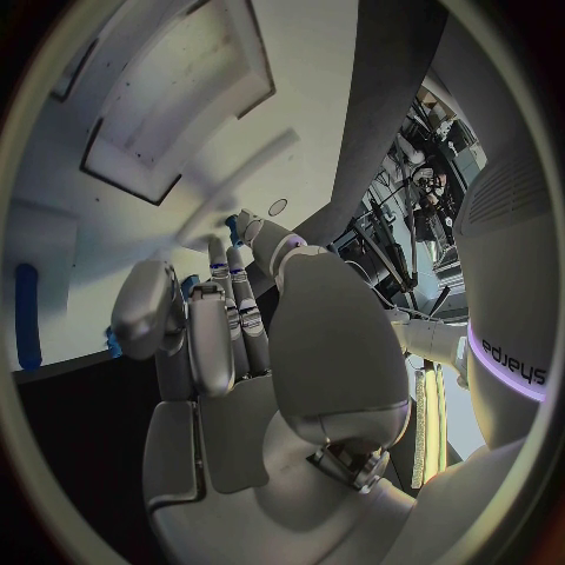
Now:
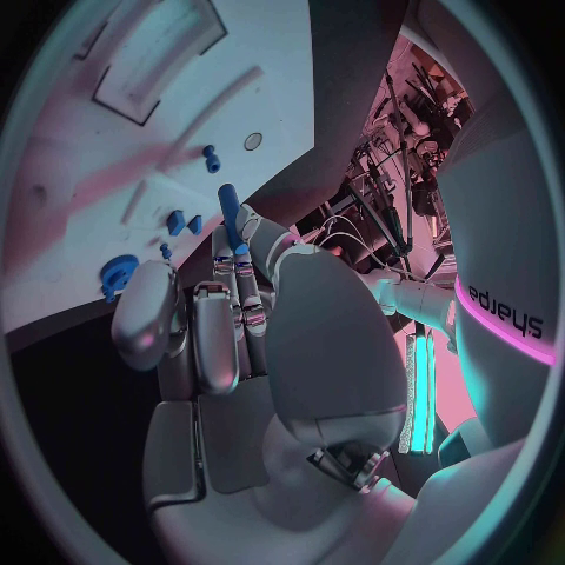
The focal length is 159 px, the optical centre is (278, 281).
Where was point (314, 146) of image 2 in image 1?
[330, 201]
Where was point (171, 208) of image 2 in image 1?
[186, 274]
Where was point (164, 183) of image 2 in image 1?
[180, 253]
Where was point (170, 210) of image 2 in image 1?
[185, 275]
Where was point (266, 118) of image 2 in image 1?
[293, 183]
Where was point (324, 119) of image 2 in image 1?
[343, 176]
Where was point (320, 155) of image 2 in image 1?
[333, 207]
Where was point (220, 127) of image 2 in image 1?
[246, 197]
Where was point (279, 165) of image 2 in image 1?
[296, 222]
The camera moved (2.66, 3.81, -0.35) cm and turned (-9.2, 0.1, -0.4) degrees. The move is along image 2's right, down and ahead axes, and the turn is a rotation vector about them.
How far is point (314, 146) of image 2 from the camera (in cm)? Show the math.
Match in image 1: (330, 201)
Lens distortion: too large to triangulate
Depth ≈ 23.4 cm
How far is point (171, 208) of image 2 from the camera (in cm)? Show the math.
Match in image 1: (186, 274)
Lens distortion: too large to triangulate
Depth ≈ 15.6 cm
